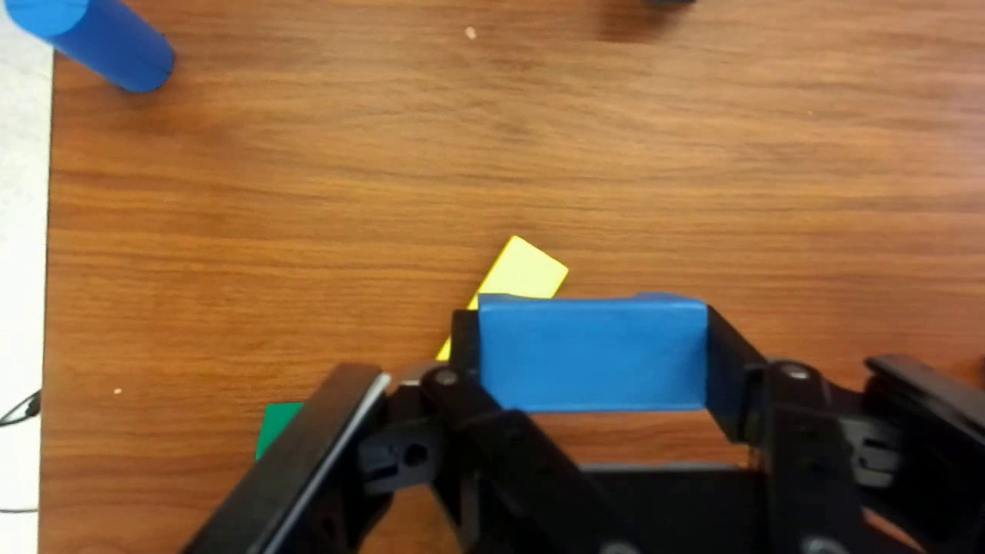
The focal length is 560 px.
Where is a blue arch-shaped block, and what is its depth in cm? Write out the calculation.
Location: (592, 354)
Endpoints: (593, 300), (594, 411)
Apparent span = √((594 − 593)² + (411 − 300)²) = 111 px
Real span ≈ 3.1 cm
Depth = focal length × real span ÷ apparent span = 560 × 3.1 ÷ 111 = 15.6 cm
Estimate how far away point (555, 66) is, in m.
0.268
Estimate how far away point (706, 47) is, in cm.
27.0
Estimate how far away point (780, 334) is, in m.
0.274
